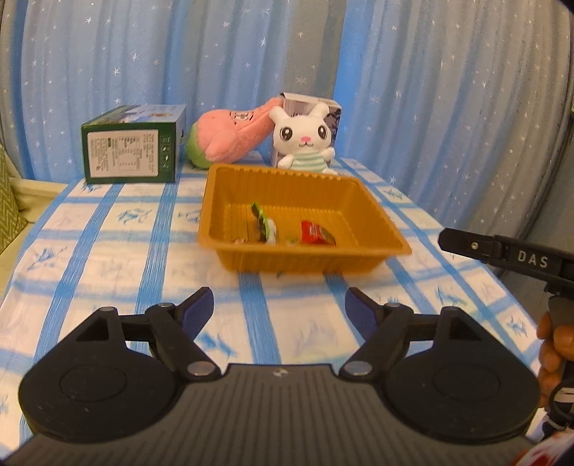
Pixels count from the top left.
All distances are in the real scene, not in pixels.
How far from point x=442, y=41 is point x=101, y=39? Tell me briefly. Estimated: 117.9 cm.
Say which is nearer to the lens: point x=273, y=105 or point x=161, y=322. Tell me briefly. Point x=161, y=322, by the look of it.
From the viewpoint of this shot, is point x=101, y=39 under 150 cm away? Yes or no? yes
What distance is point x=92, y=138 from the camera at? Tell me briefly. That's 41.3 cm.
